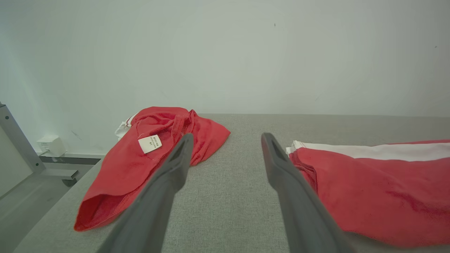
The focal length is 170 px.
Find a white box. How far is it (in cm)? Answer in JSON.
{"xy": [51, 146], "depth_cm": 76.1}
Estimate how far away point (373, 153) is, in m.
0.28
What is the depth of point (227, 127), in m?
0.42
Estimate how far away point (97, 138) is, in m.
0.79
